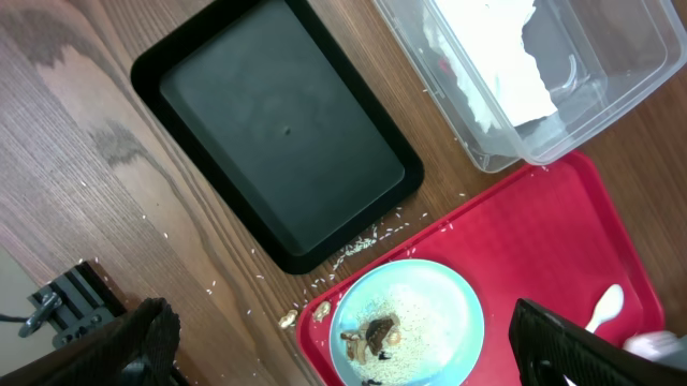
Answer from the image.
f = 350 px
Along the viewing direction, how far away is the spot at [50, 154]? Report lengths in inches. approximately 14.5in
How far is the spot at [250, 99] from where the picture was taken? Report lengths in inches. approximately 15.1in
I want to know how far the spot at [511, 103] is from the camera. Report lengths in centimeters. approximately 39.5cm
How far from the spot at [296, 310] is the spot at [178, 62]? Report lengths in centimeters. approximately 30.8cm
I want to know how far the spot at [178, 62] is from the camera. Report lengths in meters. approximately 0.373m
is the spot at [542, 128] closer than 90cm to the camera yes
